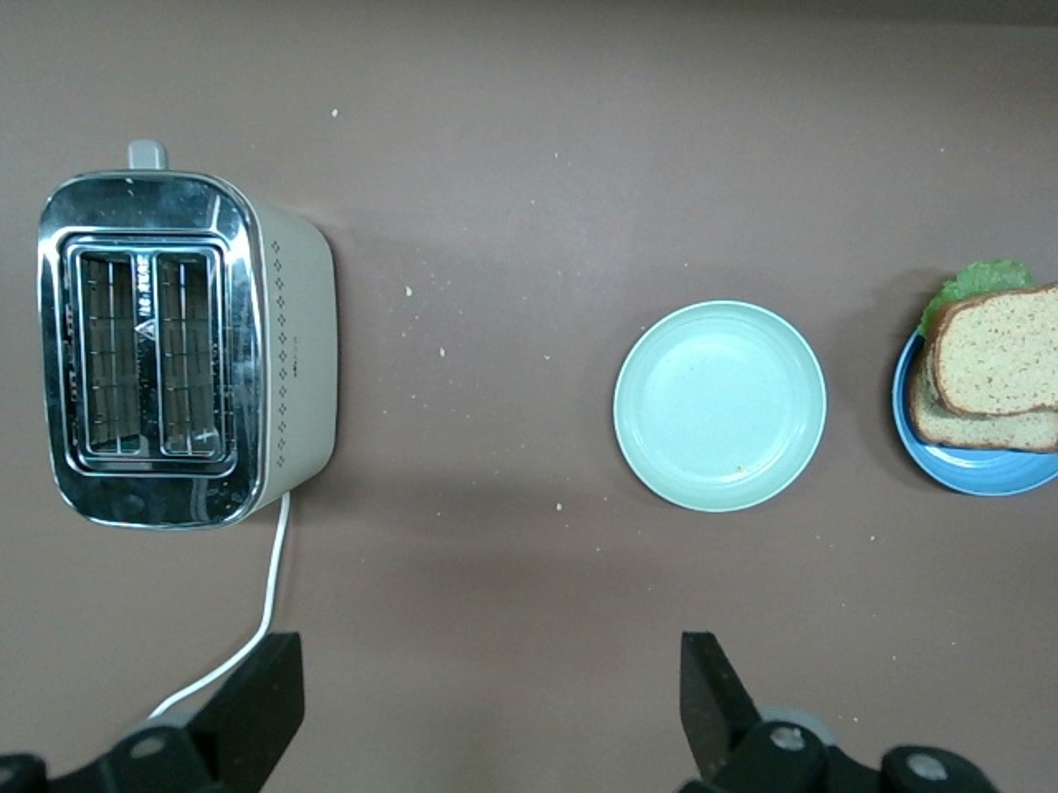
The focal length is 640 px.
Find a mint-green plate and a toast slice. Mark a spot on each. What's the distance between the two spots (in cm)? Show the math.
Mint-green plate: at (721, 389), depth ~ 61.1 cm
Toast slice: at (994, 342), depth ~ 54.8 cm
Difference across the image ~ 22.2 cm
Depth difference = 61.1 - 54.8 = 6.3 cm
Straight-line distance = sqrt(difference across the image**2 + depth difference**2) = sqrt(22.2**2 + 6.3**2) = 23.1 cm
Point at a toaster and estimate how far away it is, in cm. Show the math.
Location: (189, 318)
Opposite edges: (179, 172), (199, 526)
Apparent size = sqrt((199 - 179)**2 + (526 - 172)**2) = 355 px
True size ~ 24.3 cm
Depth = focal length * true size / apparent size = 640 * 24.3 / 355 = 43.8 cm
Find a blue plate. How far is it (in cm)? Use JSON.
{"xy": [979, 471], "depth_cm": 61.3}
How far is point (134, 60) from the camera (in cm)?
58.9
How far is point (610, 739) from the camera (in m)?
0.658
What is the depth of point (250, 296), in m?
0.432
